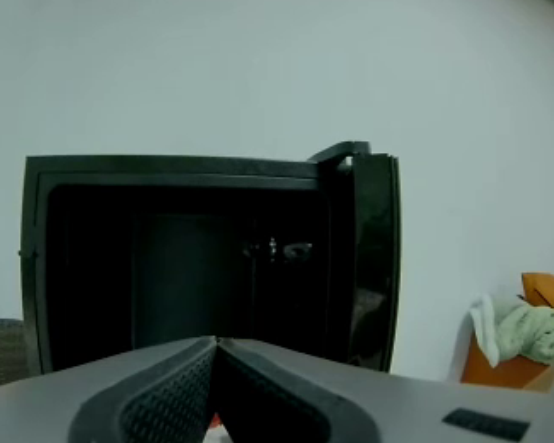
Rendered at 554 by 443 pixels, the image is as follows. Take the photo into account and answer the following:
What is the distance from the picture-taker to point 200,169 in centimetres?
25.4

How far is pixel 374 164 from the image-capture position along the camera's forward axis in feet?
0.841

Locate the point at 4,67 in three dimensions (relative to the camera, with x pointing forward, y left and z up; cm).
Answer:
(51.8, 96.7, 58.8)

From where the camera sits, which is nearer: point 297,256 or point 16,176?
point 297,256

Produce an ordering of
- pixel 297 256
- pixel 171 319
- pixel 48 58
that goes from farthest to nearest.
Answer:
pixel 48 58 > pixel 171 319 > pixel 297 256

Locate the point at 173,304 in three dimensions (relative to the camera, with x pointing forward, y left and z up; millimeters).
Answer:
(518, 221, -185)

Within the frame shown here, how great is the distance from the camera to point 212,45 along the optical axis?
0.769m

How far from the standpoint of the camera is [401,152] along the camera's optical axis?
0.908m

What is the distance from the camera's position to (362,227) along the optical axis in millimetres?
256

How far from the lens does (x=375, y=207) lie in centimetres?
25.6

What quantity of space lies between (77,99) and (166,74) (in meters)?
0.326

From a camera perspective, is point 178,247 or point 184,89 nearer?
point 178,247

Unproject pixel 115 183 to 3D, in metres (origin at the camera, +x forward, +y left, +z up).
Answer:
(0.227, 0.164, 0.040)

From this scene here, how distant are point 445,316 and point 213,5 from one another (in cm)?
148.2

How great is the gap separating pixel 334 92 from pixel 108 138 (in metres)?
0.784

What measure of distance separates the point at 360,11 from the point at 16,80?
1406 millimetres

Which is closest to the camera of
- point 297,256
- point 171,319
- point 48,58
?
point 297,256

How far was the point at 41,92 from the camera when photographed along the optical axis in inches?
24.05

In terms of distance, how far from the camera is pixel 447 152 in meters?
0.954

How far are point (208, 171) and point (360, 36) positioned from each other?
39.62 inches

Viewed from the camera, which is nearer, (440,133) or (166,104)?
(166,104)

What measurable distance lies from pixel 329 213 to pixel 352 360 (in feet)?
0.515

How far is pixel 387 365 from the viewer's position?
0.819 ft
